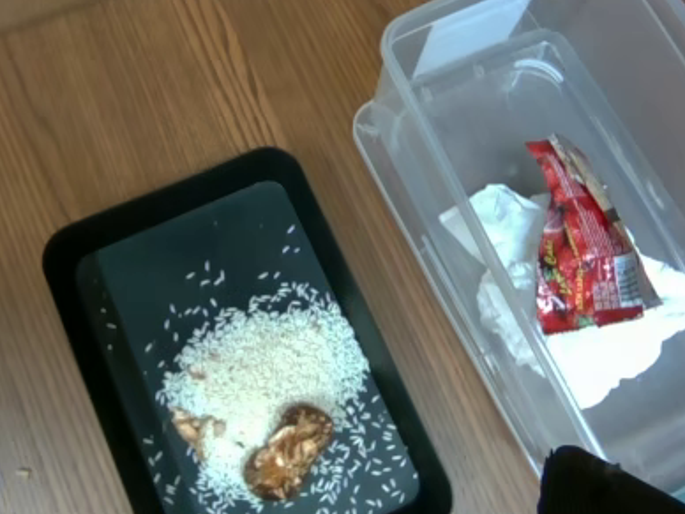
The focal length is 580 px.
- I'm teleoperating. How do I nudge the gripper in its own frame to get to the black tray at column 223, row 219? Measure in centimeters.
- 3.5cm to the left; 8.2cm down; 32.4cm forward
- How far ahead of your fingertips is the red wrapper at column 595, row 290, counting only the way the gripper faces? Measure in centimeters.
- about 24.6cm
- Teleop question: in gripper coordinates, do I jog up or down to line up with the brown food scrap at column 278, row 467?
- down
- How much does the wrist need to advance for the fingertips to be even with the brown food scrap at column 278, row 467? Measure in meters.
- about 0.212m
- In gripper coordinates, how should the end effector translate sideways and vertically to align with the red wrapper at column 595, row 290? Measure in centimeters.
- 20.5cm to the right; 9.9cm down
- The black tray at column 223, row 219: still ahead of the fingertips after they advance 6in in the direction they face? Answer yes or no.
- yes
